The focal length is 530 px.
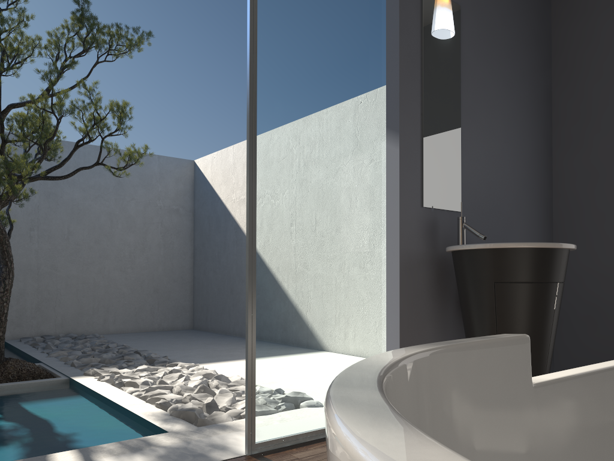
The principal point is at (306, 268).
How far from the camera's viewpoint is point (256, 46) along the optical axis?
247 cm

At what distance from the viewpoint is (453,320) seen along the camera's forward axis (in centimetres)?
318

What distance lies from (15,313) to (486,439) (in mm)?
7589

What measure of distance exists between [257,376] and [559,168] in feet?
9.25

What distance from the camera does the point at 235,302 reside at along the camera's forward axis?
756cm

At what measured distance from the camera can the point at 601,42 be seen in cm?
368

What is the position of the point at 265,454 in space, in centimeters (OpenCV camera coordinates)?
(-19, 84, 241)

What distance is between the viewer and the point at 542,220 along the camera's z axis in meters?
3.85

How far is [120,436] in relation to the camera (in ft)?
9.43

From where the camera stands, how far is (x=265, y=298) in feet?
8.19

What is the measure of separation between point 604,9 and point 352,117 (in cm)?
221

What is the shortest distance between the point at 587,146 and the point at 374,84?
1791mm

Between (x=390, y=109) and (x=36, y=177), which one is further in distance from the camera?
(x=36, y=177)

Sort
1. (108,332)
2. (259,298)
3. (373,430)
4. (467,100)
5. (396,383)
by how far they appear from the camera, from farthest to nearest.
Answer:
(108,332) > (467,100) > (259,298) > (396,383) > (373,430)

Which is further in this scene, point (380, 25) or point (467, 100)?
point (467, 100)

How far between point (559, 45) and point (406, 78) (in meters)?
1.73

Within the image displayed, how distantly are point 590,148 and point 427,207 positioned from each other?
5.07ft

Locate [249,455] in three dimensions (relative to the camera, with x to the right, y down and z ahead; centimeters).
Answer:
(-26, 84, 239)

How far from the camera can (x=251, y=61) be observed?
8.05 ft

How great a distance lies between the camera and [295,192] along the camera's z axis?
8.58 feet

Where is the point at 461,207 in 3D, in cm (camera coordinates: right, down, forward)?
(89, -35, 306)

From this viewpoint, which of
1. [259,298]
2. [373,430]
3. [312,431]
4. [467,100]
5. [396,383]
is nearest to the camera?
[373,430]

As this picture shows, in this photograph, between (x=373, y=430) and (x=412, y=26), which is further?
(x=412, y=26)
